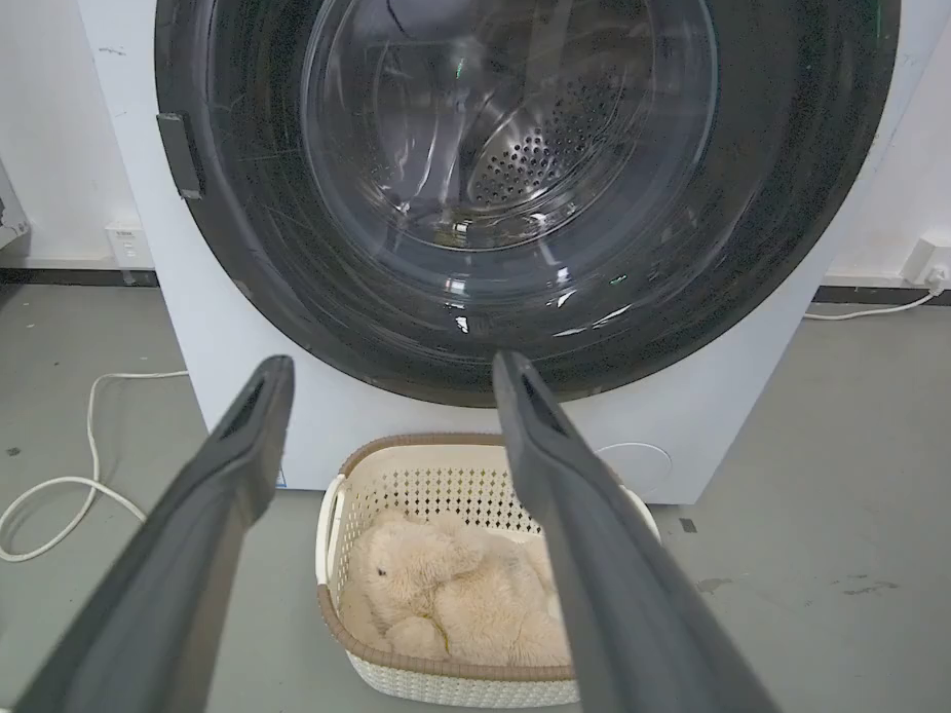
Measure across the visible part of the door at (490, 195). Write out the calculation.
Physical size ≈ 47.0 cm
Edge pixels: (199, 195), (846, 195)
Apparent size = 846 - 199 = 647 px
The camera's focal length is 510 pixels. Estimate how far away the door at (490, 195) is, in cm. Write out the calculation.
Depth = focal length · physical size / apparent size = 510 · 47.0 / 647 = 37.0 cm
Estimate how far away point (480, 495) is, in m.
0.60
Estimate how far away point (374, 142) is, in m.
0.43
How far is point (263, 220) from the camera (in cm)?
40.4
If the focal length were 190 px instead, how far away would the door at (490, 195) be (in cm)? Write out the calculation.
Depth = focal length · physical size / apparent size = 190 · 47.0 / 647 = 13.8 cm
